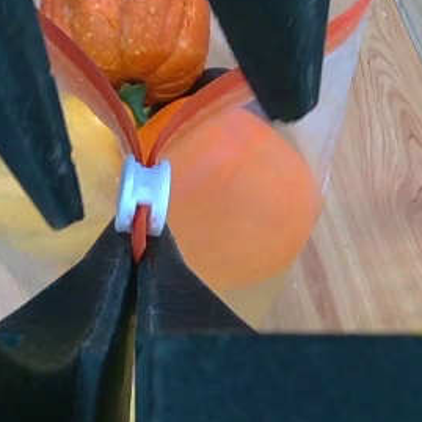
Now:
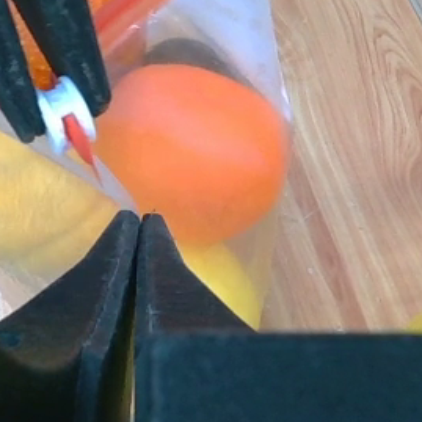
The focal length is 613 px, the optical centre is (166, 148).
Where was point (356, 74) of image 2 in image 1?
[350, 93]
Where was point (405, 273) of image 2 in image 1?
[386, 293]
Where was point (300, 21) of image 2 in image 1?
hidden
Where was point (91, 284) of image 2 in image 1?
on the gripper
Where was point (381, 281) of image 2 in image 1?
[363, 300]
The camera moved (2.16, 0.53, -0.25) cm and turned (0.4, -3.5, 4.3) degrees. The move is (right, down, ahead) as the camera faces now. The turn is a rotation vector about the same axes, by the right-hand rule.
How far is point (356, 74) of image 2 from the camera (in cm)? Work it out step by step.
Match in image 1: (350, 93)
Lens distortion: small
Without the rotation = (350, 93) rotated by (-0.4, 3.5, -4.3) degrees = (387, 81)
Parallax in x = 387 − 356 = 31 px
Pixels from centre = 387 − 166 = 221 px
Depth = (focal length × move right − pixels from centre × move ahead) / parallax = (613 × 2.16 − 221 × (-0.25)) / 31 = (1324.08 − (-55.25)) / 31 = 1379.33 / 31 = 44.5 cm
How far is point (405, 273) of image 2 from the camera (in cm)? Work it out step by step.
Match in image 1: (386, 293)
Lens distortion: small
Without the rotation = (386, 293) rotated by (-0.4, 3.5, -4.3) degrees = (440, 282)
Parallax in x = 440 − 405 = 35 px
Pixels from centre = 440 − 166 = 274 px
Depth = (focal length × move right − pixels from centre × move ahead) / parallax = (613 × 2.16 − 274 × (-0.25)) / 35 = (1324.08 − (-68.5)) / 35 = 1392.58 / 35 = 39.8 cm
